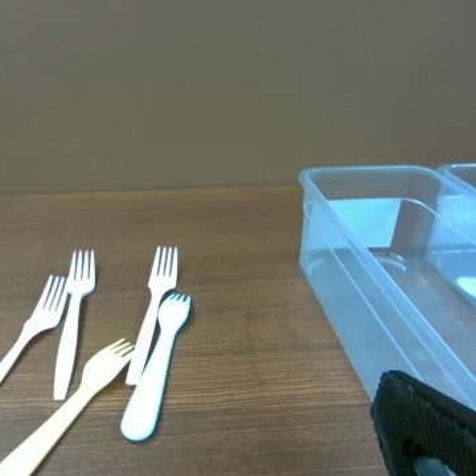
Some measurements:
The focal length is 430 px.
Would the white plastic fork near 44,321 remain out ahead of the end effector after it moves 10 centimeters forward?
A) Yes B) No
A
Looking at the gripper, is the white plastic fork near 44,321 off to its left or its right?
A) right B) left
B
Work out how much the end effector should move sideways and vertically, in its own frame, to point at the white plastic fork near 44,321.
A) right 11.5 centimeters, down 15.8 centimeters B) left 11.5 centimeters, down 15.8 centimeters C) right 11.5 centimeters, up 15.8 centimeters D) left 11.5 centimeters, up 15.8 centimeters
B
